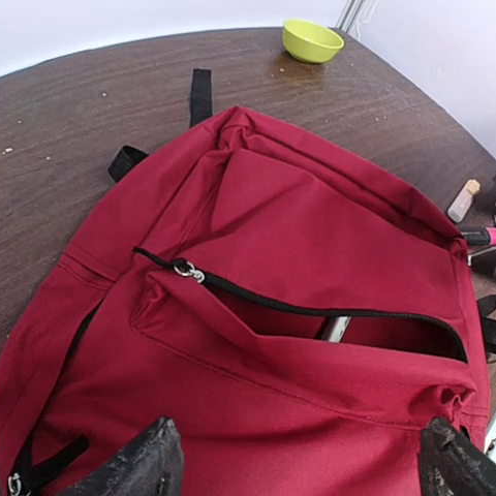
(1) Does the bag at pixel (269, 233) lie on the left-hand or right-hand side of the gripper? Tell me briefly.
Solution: Confirmed: left.
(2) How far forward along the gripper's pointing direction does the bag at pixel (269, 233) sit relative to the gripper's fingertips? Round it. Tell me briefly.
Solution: About 7 inches along the axis.
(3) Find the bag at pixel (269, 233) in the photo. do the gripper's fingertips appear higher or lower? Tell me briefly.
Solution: In the photo, the gripper's fingertips appear lower than the bag at pixel (269, 233).
